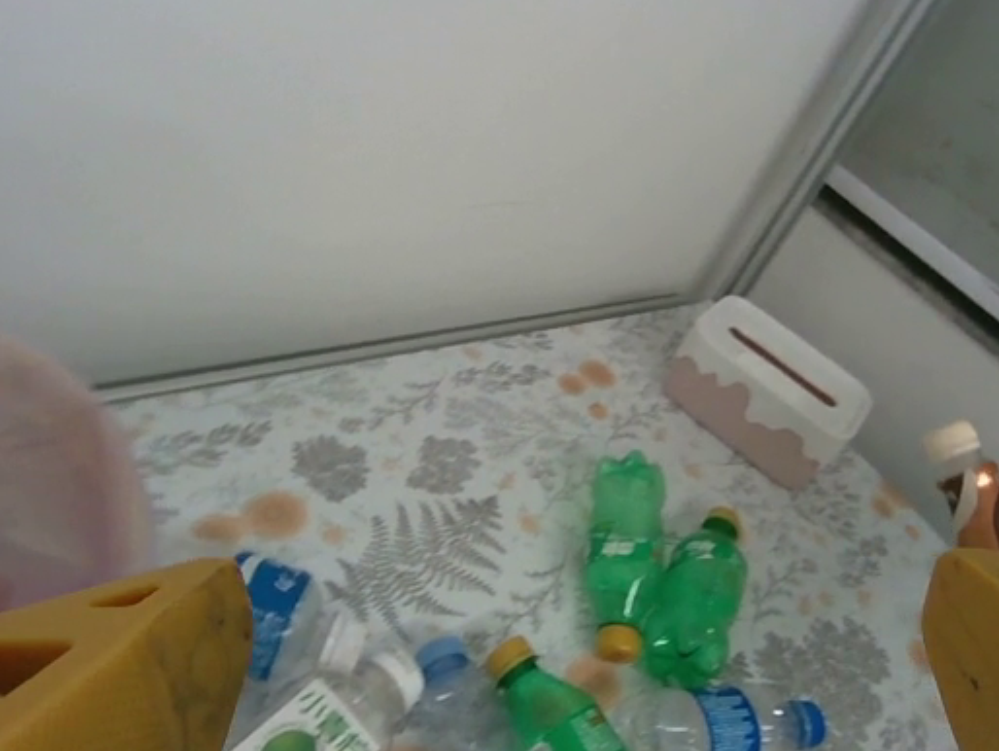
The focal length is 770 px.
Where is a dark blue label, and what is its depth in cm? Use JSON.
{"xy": [727, 711], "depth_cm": 49.0}
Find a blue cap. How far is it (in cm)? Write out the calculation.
Position in the image: (444, 656)
Opposite edges: (421, 668), (465, 648)
Span in the image = √((465 - 421)² + (668 - 648)²) = 48 px
Actual span ≈ 2.9 cm
Depth = focal length × actual span / span in the image = 770 × 2.9 / 48 = 46.5 cm
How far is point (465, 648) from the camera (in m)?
0.481
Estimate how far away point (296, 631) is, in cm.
42.8
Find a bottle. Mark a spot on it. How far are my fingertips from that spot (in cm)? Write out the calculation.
Where the fingertips would meet: pixel (586, 593), depth ≈ 9.3 cm
Bottle: pixel (628, 491), depth ≈ 60.6 cm
Ahead = object depth - fingertip depth = 60.6 - 9.3 = 51.3 cm
Right of the fingertips ≈ 4.4 cm
Down from the fingertips ≈ 11.0 cm
Distance = √(ahead² + right² + down²) = √(51.3² + 4.4² + 11.0²) = 52.7 cm
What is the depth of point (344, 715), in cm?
41.4
